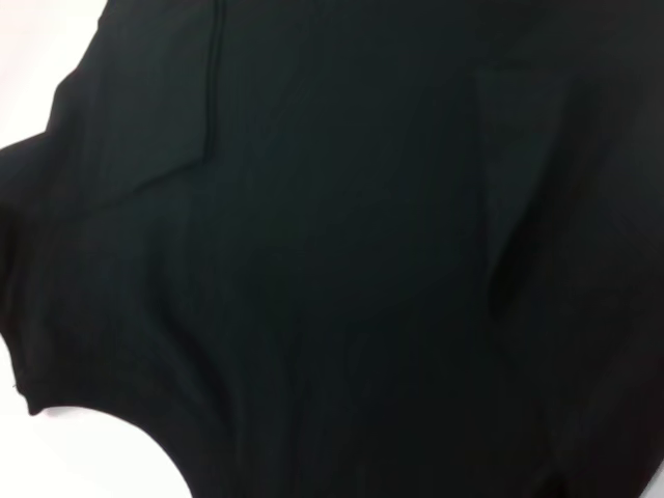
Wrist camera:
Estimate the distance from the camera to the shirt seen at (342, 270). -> The shirt seen at (342, 270) sits about 286 millimeters away.
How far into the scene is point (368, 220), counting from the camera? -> I'd say 288 millimeters.
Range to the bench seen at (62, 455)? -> About 340 millimeters from the camera.
